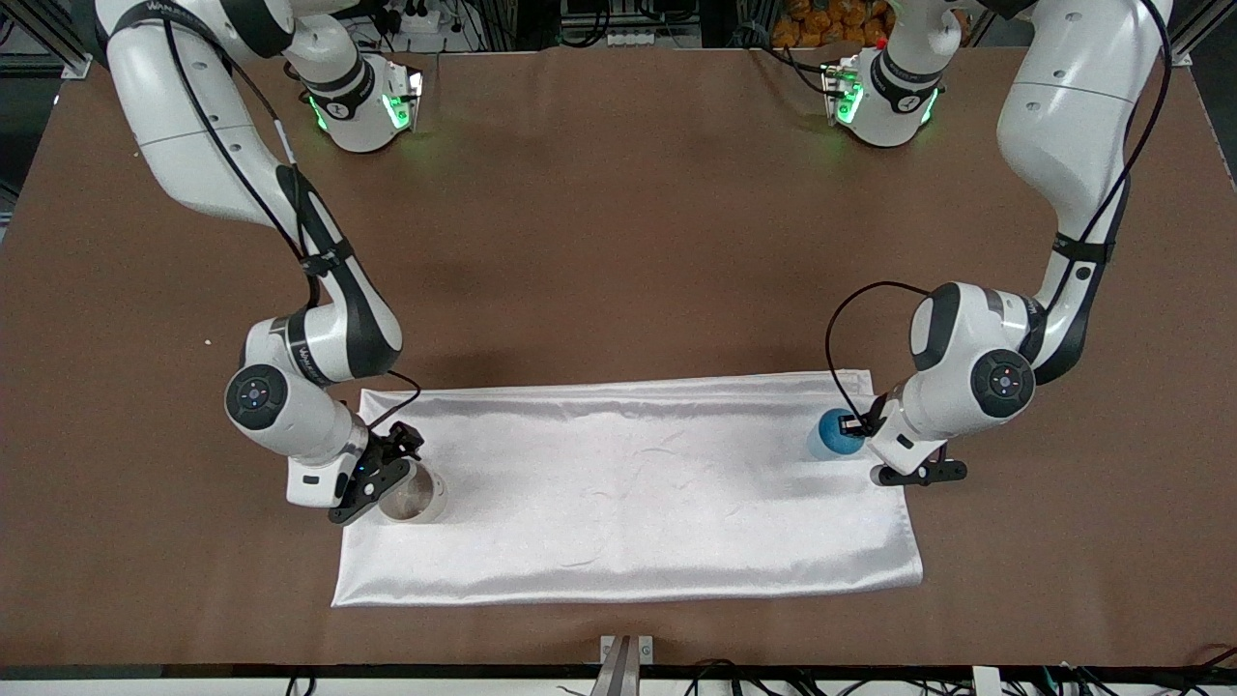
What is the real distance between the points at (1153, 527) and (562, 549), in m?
0.93
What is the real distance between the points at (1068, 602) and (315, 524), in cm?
118.4
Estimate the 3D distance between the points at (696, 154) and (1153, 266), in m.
0.86
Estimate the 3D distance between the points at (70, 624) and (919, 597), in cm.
130.8
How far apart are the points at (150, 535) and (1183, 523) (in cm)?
165.5
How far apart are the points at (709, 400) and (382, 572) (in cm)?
59.1
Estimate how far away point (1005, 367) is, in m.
0.65
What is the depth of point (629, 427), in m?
1.07
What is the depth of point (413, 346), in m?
1.13
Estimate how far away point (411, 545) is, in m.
1.02
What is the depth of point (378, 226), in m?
1.22
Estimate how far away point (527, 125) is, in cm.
128.4
